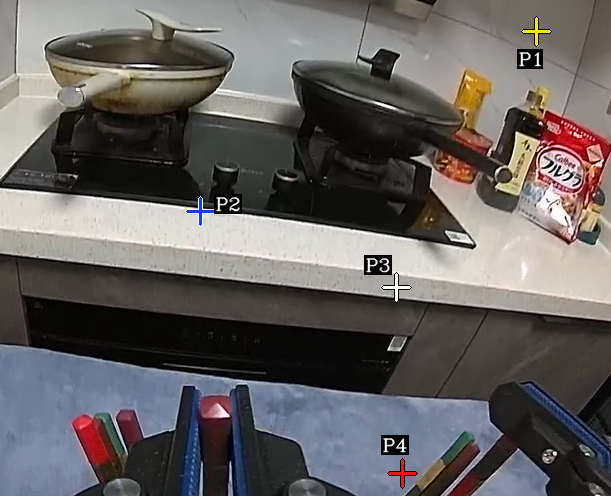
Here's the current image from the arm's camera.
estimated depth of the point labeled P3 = 65.1 centimeters
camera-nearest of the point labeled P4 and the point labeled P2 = The point labeled P4
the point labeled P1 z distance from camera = 107.2 centimeters
